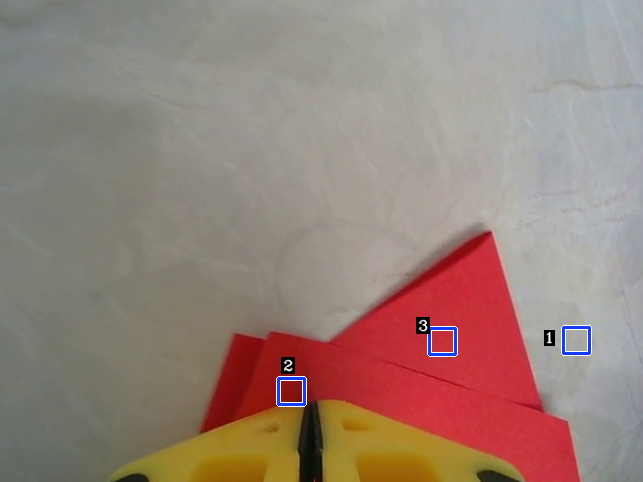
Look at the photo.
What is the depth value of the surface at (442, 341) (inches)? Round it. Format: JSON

{"estimate_in": 4}

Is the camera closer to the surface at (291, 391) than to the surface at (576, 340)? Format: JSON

{"estimate": true}

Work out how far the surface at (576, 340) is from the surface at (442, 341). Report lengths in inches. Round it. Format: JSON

{"estimate_in": 2}

